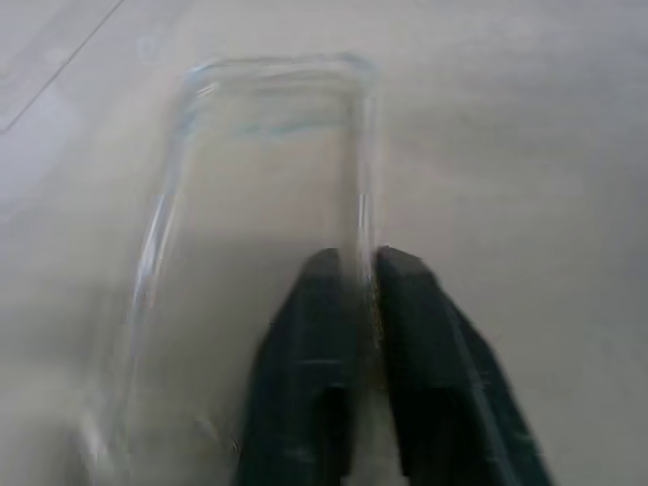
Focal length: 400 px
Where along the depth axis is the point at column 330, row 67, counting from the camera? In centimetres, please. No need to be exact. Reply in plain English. In camera coordinates, the point at column 330, row 67 has a depth of 13 centimetres.
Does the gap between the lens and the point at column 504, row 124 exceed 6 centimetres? yep
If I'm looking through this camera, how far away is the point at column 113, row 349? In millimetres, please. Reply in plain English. The distance between the lens and the point at column 113, row 349 is 97 millimetres.
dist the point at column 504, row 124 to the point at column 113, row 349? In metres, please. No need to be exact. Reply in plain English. The actual distance between the point at column 504, row 124 and the point at column 113, row 349 is close to 0.12 metres.
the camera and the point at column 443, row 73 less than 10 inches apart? yep
